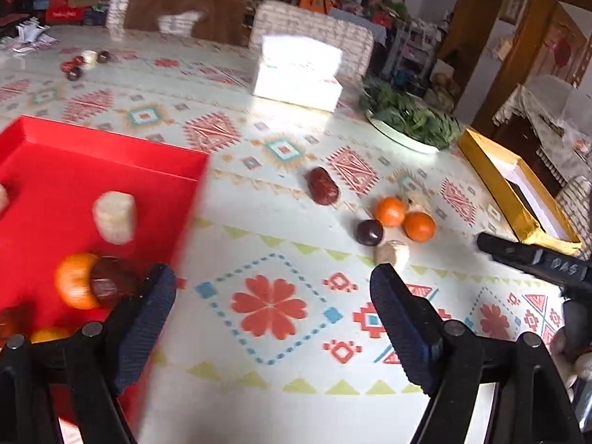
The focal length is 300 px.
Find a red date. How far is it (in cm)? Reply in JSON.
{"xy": [321, 186], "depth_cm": 29.2}
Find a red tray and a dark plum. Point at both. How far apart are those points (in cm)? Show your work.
Red tray: at (48, 146), depth ≈ 25.4 cm
Dark plum: at (370, 231), depth ≈ 26.2 cm
Offset in the image plane ≈ 34.5 cm
Depth offset = 26.2 − 25.4 = 0.8 cm
Total distance = √(offset in the image plane² + depth offset²) = √(34.5² + 0.8²) = 34.5 cm
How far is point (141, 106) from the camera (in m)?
0.363
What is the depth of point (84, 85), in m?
0.377
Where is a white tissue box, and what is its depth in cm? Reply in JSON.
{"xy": [299, 73], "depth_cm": 44.3}
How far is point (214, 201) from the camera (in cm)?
26.9
